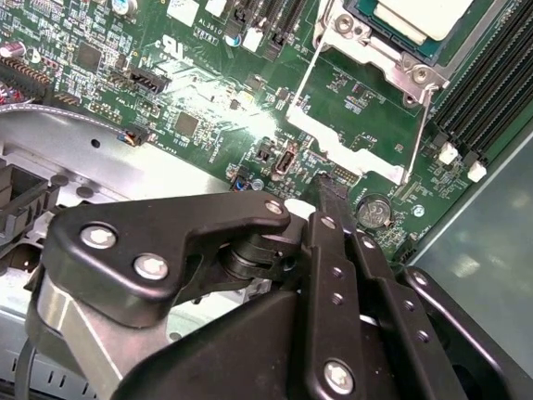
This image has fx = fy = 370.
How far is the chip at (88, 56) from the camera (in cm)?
20.0
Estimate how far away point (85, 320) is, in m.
0.068
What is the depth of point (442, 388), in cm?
7.4
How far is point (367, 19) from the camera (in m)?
0.172
